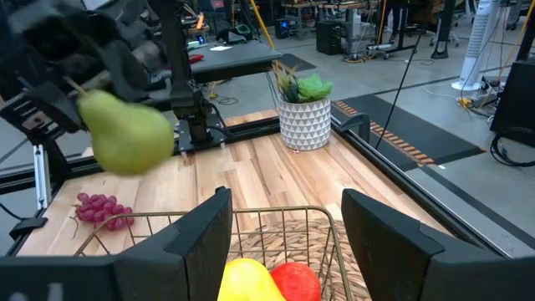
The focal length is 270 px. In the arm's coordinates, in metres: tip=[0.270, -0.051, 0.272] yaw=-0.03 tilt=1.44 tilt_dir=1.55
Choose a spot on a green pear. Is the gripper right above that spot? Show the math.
Green pear: pixel (126, 135)
Spot straight below the gripper: below the image
Gap right in the image ≈ -0.138 m
Gap up in the image ≈ 0.130 m
Image right, in the arm's axes = (cos(yaw), sin(yaw)) = (cos(-0.03), sin(-0.03)) = (1.000, -0.030)
Image up, in the arm's axes = (-sin(yaw), cos(yaw)) = (0.030, 1.000)
Move = gap right × image right + gap up × image up = -0.138 × (1.000, -0.030) + 0.130 × (0.030, 1.000) = (-0.134, 0.134) m
New position = tip + move = (0.270, -0.051) + (-0.134, 0.134) = (0.136, 0.083) m
Length of the move = √((-0.134)² + 0.134²) = 0.190 m
Lined up (within 0.02 m)? 0.190 ≥ 0.02, so no
